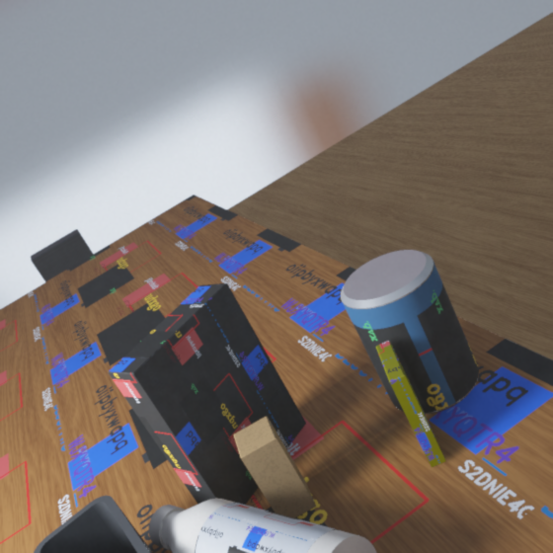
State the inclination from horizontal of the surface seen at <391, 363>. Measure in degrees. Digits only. 1
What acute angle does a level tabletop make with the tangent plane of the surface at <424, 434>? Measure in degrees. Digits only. 90
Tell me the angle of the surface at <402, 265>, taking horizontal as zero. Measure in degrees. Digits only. 0
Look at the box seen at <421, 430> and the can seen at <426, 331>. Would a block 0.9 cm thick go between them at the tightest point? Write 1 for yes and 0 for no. 0
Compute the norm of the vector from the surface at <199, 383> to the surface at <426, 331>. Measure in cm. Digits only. 17.0
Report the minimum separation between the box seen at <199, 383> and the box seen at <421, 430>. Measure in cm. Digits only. 10.5
